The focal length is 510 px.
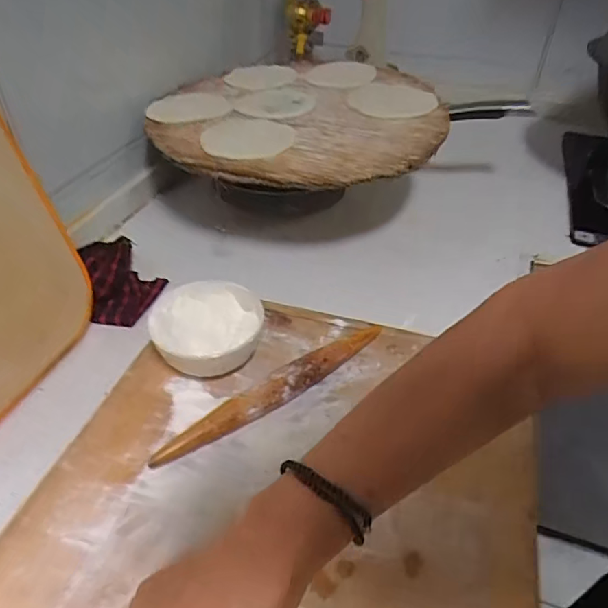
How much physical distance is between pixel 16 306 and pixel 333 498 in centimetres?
40.3

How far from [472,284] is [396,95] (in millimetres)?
311

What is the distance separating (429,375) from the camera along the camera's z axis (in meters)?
0.29

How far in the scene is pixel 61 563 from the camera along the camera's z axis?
37.9 centimetres

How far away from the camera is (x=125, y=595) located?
1.183 ft

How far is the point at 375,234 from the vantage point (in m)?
0.75

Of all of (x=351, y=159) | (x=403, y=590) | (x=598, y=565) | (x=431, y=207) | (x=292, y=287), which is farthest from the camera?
(x=598, y=565)

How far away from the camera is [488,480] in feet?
1.40

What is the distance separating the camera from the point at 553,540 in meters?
1.17

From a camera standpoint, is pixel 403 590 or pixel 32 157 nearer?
pixel 403 590

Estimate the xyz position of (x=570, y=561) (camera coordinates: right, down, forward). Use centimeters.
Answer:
(59.5, 57.5, 114.5)

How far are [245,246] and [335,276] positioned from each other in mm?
138

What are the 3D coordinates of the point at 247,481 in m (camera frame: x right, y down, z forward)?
(-0.047, 0.148, 0.427)

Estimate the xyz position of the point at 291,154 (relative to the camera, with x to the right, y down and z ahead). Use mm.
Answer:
(-15, -182, 626)

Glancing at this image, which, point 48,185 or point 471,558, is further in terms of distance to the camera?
point 48,185

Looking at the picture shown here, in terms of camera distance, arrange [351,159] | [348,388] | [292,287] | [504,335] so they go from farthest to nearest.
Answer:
[292,287]
[351,159]
[348,388]
[504,335]

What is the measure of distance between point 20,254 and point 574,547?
125.4 centimetres

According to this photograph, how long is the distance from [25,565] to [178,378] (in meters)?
0.19

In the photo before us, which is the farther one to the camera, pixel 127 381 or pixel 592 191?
pixel 592 191

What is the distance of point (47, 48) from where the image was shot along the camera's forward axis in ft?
2.19

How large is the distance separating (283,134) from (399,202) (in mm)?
337

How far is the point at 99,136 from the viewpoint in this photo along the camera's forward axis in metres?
0.75

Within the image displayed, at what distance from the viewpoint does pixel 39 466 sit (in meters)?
0.47
